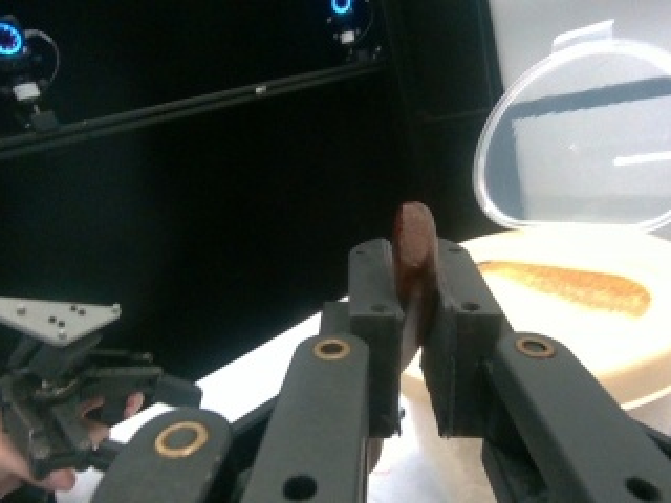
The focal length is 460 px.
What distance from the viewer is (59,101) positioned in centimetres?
102.1

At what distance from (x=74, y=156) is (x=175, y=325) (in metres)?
0.48

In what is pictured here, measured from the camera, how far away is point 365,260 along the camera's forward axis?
0.10m

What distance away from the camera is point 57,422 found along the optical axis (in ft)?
1.06

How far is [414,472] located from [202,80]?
111.1 centimetres

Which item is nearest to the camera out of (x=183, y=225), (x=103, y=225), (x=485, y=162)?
(x=485, y=162)

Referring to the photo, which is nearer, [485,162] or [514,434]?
[514,434]

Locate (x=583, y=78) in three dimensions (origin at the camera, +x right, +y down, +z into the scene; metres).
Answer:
(0.172, -0.120, 0.303)

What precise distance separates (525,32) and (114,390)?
1811 millimetres

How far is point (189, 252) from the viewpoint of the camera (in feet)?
4.06

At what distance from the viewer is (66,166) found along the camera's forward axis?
41.14 inches

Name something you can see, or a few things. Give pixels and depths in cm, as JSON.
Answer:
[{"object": "spoon", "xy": [412, 244], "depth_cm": 9.0}]

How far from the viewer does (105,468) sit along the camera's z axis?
31.4cm

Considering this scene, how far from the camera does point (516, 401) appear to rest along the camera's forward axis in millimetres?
62

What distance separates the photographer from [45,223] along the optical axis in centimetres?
103.9

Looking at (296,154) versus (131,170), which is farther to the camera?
(296,154)

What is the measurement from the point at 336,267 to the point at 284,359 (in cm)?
95.8

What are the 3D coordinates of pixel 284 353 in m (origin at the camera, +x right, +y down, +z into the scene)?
(-0.066, 0.133, 0.601)
